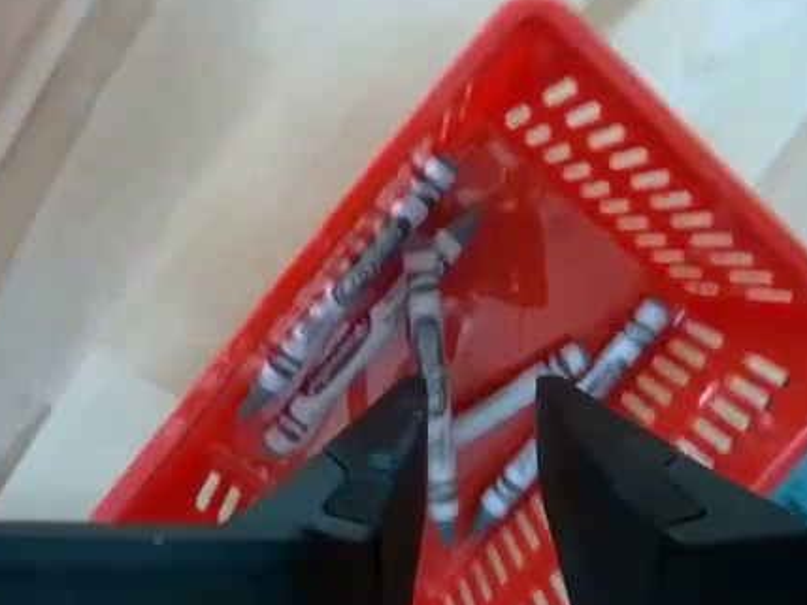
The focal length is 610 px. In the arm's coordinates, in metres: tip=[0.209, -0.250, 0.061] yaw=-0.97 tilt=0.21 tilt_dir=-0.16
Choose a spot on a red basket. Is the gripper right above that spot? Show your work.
Red basket: at (711, 296)
Spot straight below the gripper: (438, 326)
Error right in the picture: about 0.075 m
Error up in the picture: about 0.008 m
Picture right, in the arm's axes = (cos(yaw), sin(yaw)) = (cos(-0.97), sin(-0.97)) = (0.565, -0.825)
Picture up, in the arm's axes = (-sin(yaw), cos(yaw)) = (0.825, 0.565)
Move = error right * picture right + error up * picture up = 0.075 * (0.565, -0.825) + 0.008 * (0.825, 0.565) = (0.049, -0.057) m
New position = tip + move = (0.209, -0.250) + (0.049, -0.057) = (0.258, -0.307) m
Length of the move = sqrt(0.049^2 + (-0.057)^2) = 0.075 m
Lined up (within 0.02 m)? 0.075 >= 0.02, so no
